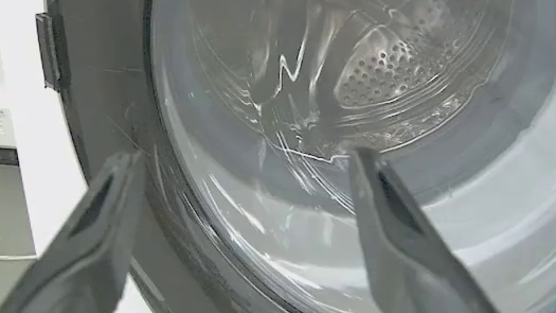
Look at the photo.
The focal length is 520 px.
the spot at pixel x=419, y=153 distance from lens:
46.9 cm
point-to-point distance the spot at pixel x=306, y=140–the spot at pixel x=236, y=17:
12.9 cm
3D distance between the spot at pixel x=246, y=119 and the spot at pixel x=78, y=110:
14.3 cm
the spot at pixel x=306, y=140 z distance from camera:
47.7 cm
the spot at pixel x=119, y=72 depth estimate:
40.0 cm
